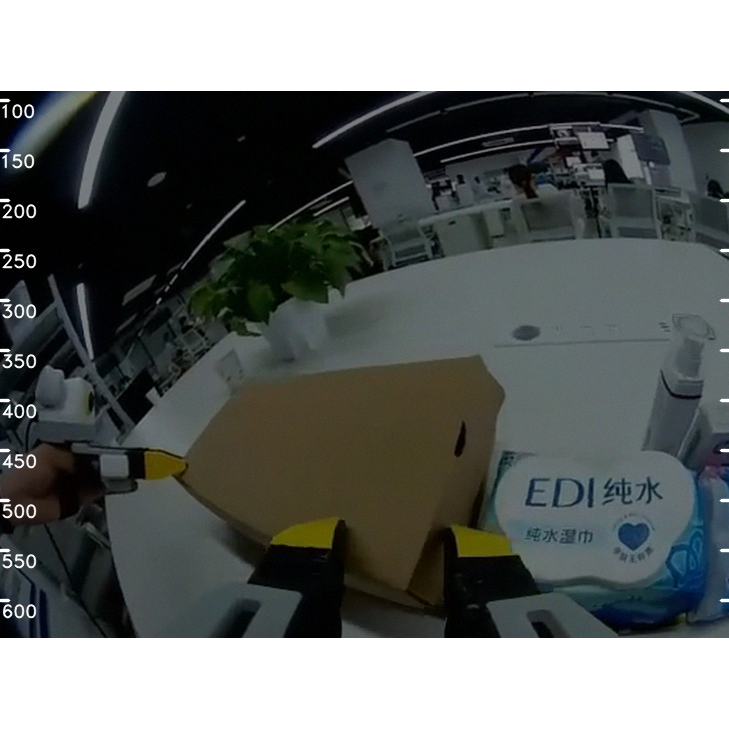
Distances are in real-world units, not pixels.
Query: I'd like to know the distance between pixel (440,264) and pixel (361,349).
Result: Estimated: 508 millimeters.
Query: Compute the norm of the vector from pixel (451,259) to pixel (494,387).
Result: 802 millimeters or so.
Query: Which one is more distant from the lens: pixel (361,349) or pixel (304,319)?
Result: My answer is pixel (304,319).
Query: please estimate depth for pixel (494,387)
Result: I'd estimate 169 millimeters.
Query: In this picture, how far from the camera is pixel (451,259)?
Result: Maybe 857 millimeters.
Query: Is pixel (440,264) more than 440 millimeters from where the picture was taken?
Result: yes
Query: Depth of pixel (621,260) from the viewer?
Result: I'd estimate 414 millimeters.
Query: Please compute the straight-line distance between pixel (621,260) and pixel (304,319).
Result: Roughly 730 millimeters.
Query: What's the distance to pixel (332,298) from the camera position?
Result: Roughly 1049 millimeters from the viewpoint.
